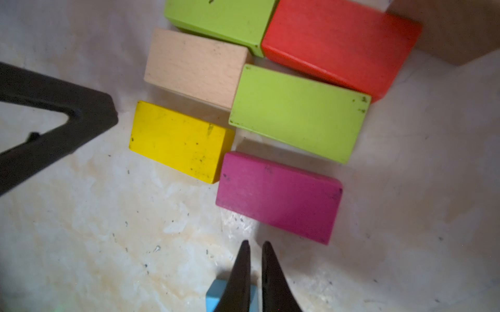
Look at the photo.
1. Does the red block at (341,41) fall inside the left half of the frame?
No
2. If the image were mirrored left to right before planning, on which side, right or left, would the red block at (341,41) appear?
Left
